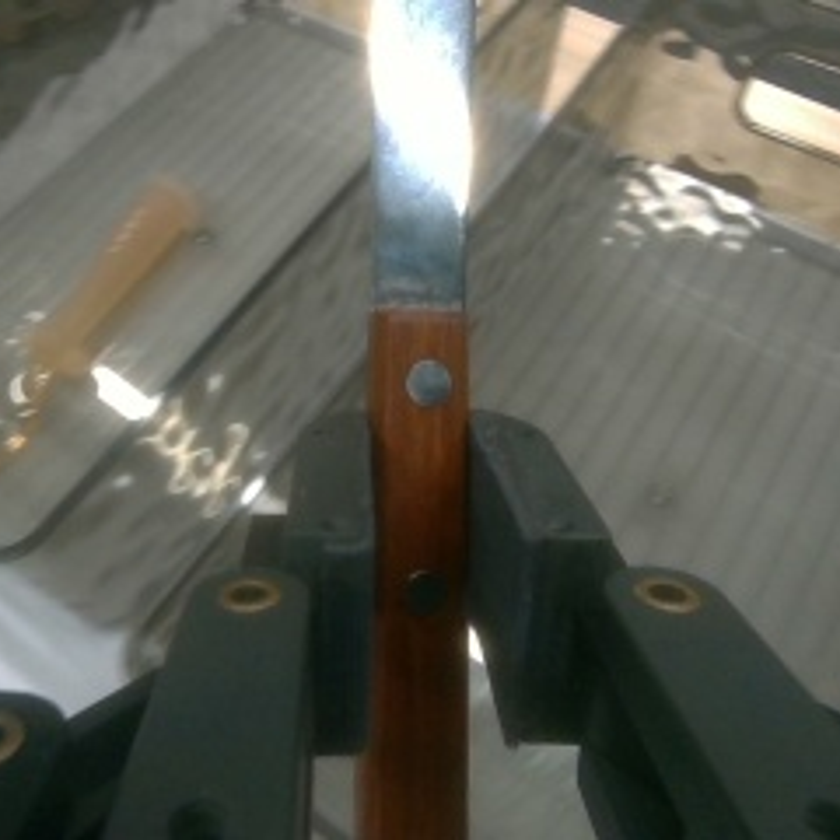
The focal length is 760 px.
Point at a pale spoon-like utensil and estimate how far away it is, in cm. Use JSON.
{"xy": [71, 323], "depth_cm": 25.6}
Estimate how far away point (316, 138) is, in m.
0.31
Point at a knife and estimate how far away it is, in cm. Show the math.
Position in the image: (418, 330)
Opposite edges: (367, 419), (465, 420)
Size in pixels = sqrt((465 - 367)**2 + (420 - 419)**2) = 98 px
Actual size ~ 1.1 cm
Depth = focal length * actual size / size in pixels = 760 * 1.1 / 98 = 8.5 cm
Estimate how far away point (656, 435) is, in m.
0.24
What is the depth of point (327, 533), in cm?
7.0
